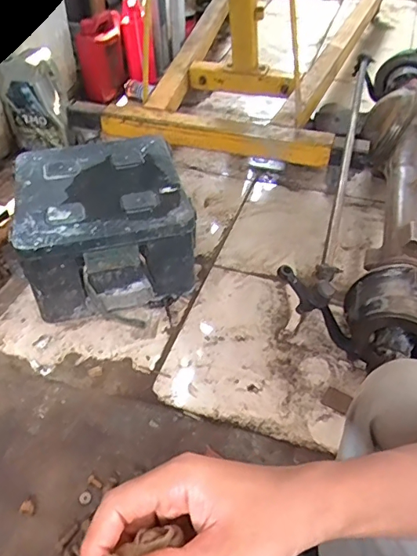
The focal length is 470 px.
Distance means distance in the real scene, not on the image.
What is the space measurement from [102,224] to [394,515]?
0.790m

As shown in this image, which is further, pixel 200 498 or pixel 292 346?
pixel 292 346

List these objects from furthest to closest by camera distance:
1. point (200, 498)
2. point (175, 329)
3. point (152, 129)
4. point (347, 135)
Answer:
point (152, 129) → point (347, 135) → point (175, 329) → point (200, 498)

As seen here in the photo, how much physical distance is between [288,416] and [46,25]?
1439mm

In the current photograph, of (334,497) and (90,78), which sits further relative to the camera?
(90,78)

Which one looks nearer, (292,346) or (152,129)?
(292,346)

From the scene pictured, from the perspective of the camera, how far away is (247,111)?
174.2 cm

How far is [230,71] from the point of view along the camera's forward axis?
1583 mm

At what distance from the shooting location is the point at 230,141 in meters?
1.302

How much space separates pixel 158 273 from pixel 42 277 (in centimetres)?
24.0

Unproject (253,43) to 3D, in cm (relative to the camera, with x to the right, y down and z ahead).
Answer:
(13.5, -70.2, 142.2)

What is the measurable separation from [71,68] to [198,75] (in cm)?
46.6

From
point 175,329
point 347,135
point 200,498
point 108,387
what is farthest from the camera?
point 347,135

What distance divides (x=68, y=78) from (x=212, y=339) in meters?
1.197

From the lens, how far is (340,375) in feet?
3.147

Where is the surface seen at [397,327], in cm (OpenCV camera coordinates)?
(32.5, 8.5, 81.8)

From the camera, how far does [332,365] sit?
97.0 centimetres

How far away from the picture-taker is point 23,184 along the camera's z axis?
40.90 inches

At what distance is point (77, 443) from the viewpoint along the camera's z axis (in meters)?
0.837

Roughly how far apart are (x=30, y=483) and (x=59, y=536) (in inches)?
4.20

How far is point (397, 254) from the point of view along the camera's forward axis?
951mm

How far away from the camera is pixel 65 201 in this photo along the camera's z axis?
3.303 feet

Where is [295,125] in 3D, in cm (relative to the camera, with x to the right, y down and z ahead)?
(23.9, -42.2, 131.0)
